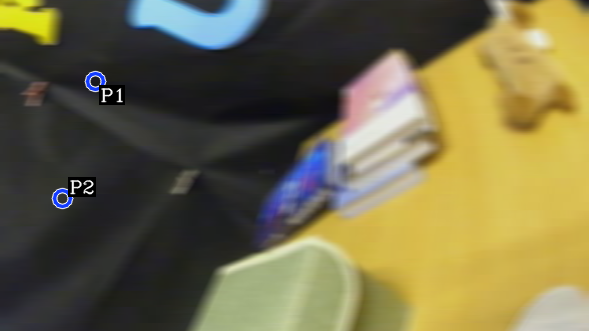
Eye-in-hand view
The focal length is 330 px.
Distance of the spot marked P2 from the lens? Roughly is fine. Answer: 36 inches
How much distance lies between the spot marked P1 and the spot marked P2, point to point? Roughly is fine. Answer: 21 inches
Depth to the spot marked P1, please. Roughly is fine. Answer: 41 inches
